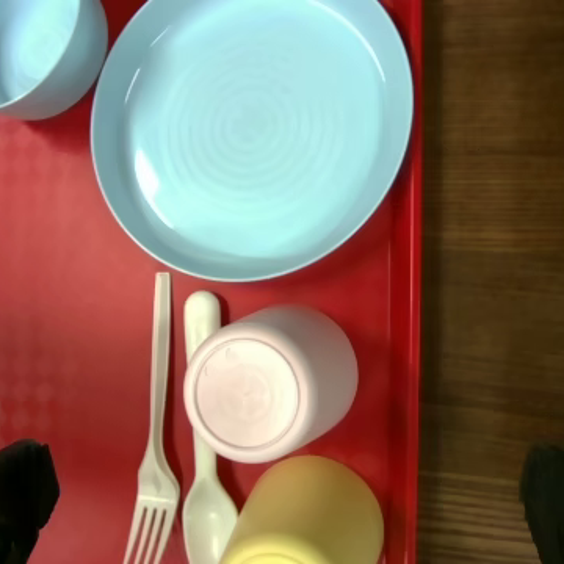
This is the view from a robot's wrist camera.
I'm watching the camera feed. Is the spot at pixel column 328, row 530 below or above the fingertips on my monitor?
below

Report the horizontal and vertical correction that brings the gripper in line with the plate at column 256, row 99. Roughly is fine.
left: 2 cm; up: 4 cm

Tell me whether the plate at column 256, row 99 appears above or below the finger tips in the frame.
above

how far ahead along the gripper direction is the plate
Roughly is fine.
24 cm

